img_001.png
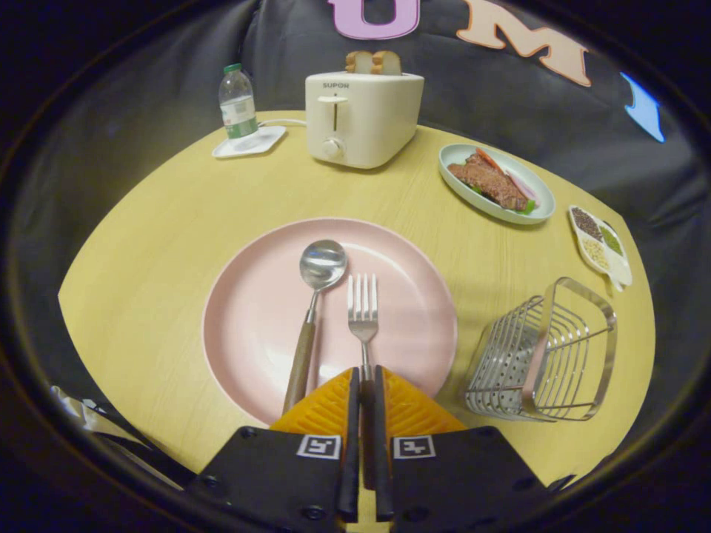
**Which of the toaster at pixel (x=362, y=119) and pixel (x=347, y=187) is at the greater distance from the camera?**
Pixel (x=347, y=187) is deeper.

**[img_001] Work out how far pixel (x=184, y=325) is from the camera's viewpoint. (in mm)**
Approximately 200 mm.

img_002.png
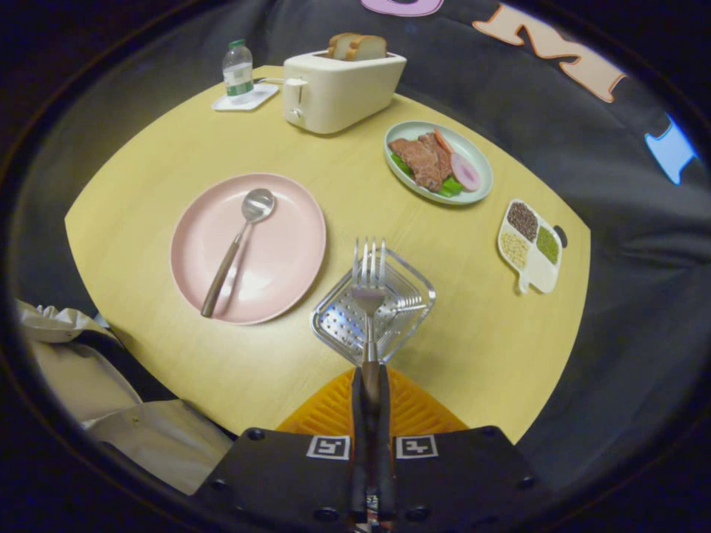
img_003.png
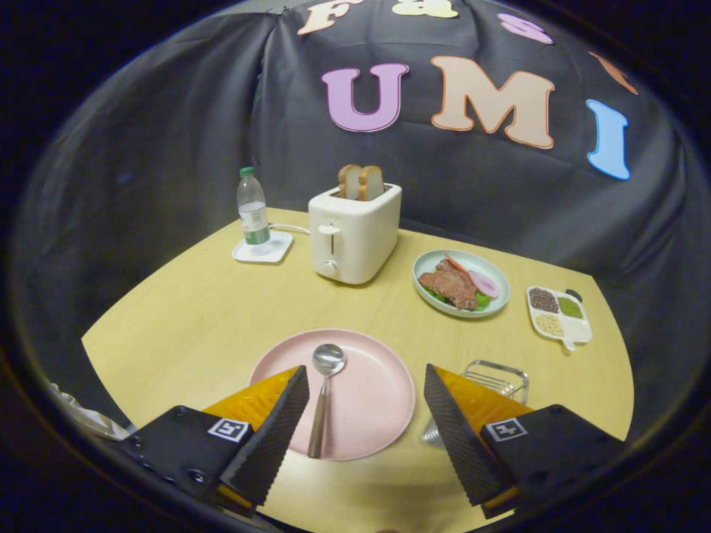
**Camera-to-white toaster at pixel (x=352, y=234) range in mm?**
Estimated at 393 mm.

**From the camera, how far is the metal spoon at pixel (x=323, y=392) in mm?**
Roughly 261 mm.

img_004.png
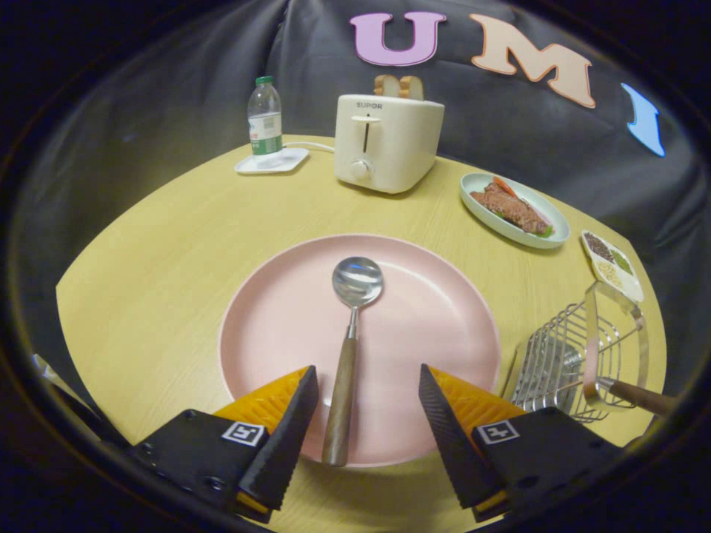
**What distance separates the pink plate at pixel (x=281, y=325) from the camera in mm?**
Depth: 184 mm.

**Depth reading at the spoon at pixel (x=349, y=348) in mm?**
Estimated at 159 mm.

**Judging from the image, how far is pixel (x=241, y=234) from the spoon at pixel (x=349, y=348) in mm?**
They're about 216 mm apart.

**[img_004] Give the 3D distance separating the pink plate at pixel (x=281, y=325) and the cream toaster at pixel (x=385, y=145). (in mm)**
272 mm

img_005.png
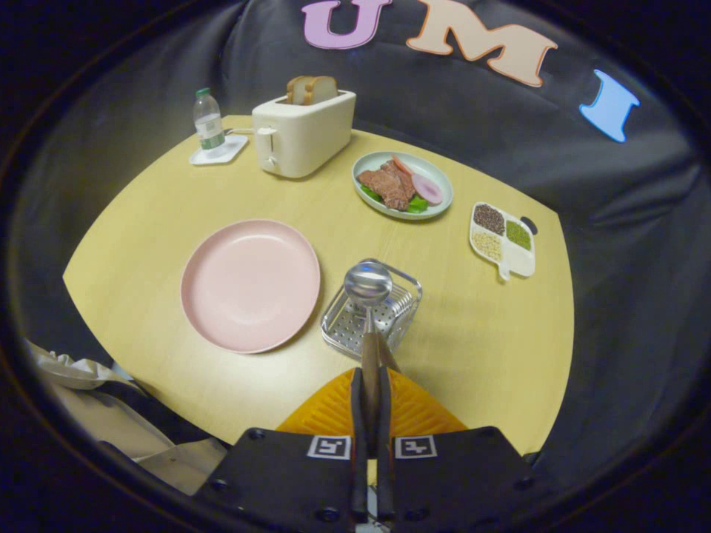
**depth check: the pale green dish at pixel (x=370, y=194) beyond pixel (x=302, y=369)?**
yep

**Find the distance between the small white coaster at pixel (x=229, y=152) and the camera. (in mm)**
Its depth is about 477 mm.

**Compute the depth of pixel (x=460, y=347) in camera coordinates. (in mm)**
306 mm from the camera.

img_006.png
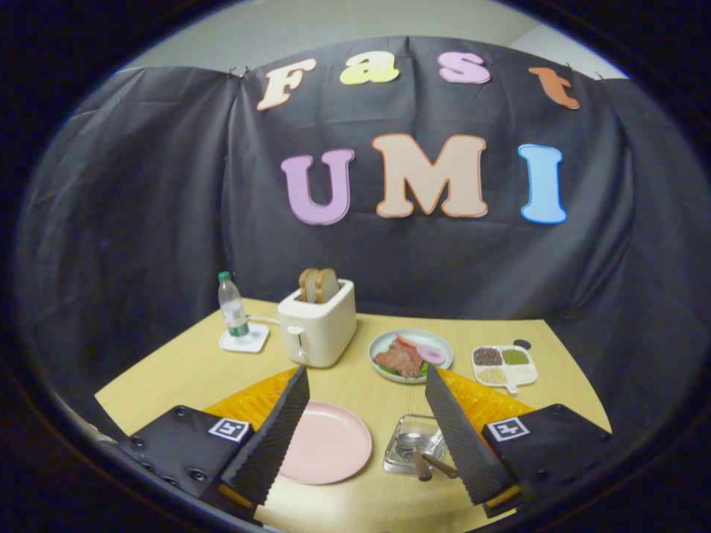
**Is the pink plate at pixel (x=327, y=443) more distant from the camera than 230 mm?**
yep

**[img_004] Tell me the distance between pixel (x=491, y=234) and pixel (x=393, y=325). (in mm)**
Looks like 216 mm.

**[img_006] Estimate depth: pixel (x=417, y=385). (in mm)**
Its depth is about 444 mm.

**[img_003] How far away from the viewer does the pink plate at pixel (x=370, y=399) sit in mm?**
About 257 mm.

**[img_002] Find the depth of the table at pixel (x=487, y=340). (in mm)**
It's roughly 295 mm from the lens.

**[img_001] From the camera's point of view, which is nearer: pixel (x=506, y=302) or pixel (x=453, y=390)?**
Pixel (x=453, y=390) is nearer.

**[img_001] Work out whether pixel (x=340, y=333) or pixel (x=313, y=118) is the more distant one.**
Pixel (x=313, y=118) is the farther one.

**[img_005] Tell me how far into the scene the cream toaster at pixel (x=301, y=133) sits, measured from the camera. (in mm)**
About 340 mm from the camera.

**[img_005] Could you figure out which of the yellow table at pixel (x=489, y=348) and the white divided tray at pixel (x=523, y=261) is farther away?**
The white divided tray is further away.

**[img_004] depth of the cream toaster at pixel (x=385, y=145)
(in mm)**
279 mm, roughly.

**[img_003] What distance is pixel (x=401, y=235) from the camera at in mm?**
Depth: 640 mm.

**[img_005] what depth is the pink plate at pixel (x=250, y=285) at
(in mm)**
Close to 322 mm.

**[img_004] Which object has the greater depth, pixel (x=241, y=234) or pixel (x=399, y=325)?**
Pixel (x=241, y=234), by depth.

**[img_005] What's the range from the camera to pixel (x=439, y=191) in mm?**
Pixel (x=439, y=191) sits about 449 mm away.

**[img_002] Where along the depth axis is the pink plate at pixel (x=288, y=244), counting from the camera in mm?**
It's 296 mm away.

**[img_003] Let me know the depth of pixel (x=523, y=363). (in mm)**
Roughly 282 mm.

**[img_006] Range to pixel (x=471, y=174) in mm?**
I'd say 617 mm.

